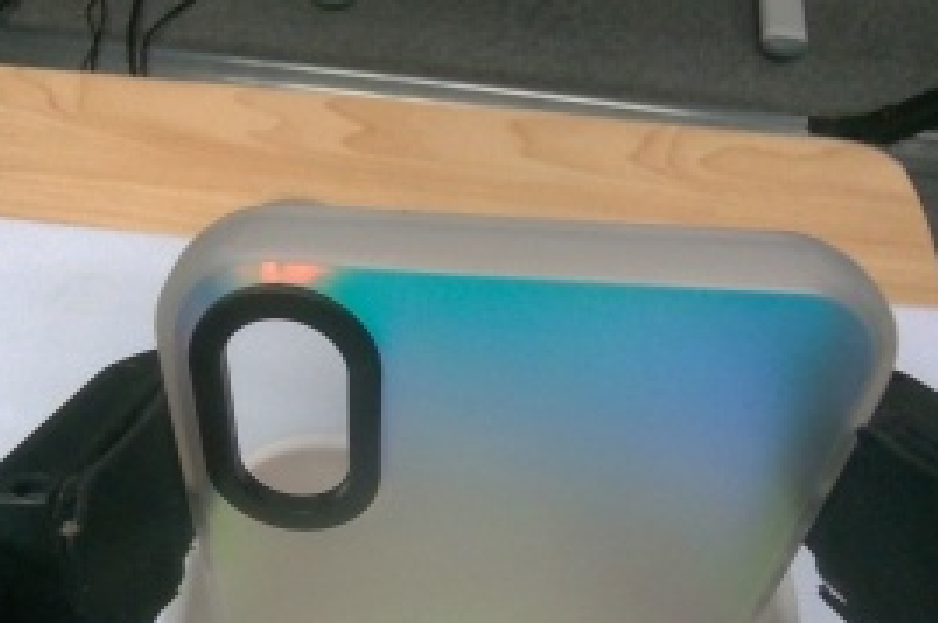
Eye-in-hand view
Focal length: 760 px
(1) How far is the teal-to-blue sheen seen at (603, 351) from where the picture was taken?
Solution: 6.9 centimeters.
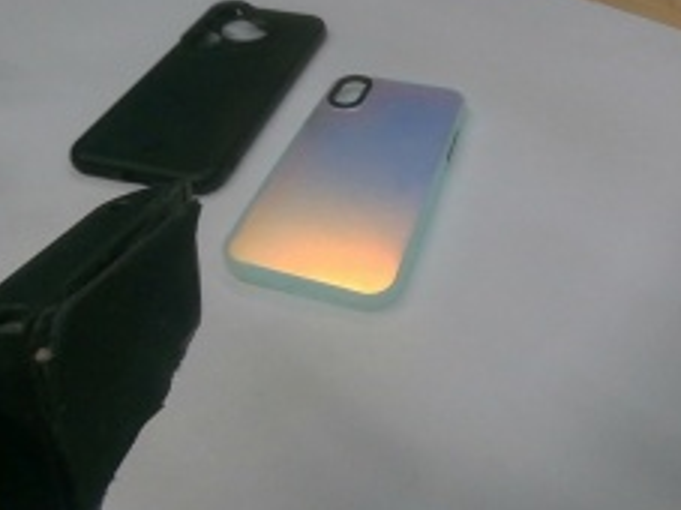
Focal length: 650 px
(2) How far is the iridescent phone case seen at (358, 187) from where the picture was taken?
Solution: 29.2 centimeters.
